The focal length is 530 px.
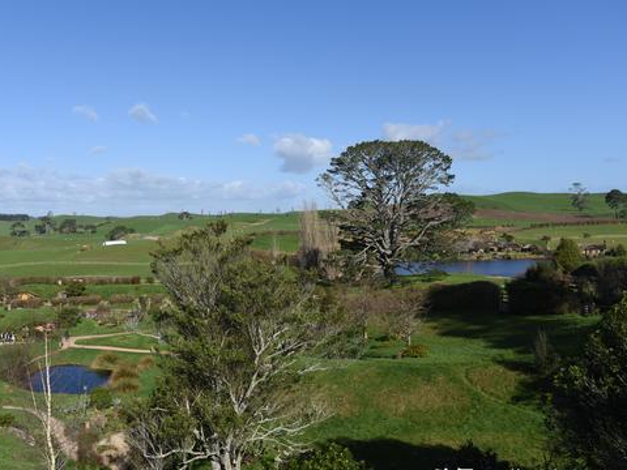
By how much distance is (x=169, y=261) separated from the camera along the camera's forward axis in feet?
103

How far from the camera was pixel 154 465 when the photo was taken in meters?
18.5

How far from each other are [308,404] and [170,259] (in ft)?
45.9

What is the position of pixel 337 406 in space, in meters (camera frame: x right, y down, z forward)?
(1.29, 9.34, 28.91)

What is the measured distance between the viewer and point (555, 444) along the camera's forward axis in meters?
15.0

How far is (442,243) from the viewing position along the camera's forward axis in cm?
5239

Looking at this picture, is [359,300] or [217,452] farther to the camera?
[359,300]

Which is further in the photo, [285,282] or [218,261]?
[218,261]

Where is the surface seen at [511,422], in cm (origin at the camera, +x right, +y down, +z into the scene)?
(907, 862, 2489)

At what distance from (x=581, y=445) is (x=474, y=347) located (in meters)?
23.2

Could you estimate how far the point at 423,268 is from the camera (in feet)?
179

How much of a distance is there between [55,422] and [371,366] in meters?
18.5

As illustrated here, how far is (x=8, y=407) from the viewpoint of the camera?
1341 inches

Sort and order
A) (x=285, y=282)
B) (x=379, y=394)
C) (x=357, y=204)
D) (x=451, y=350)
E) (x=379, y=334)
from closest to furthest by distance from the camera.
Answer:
(x=285, y=282)
(x=379, y=394)
(x=451, y=350)
(x=379, y=334)
(x=357, y=204)

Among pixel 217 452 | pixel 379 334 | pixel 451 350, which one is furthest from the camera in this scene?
pixel 379 334

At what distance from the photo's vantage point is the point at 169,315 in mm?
25650

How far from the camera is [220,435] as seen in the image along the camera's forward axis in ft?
56.3

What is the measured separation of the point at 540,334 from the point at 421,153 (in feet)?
83.4

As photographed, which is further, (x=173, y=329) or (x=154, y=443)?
(x=173, y=329)

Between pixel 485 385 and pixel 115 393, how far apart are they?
918 inches

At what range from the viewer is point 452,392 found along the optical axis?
28014 millimetres

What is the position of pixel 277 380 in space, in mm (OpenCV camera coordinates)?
(-1337, 5383, 19534)

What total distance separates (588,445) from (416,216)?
41.5m
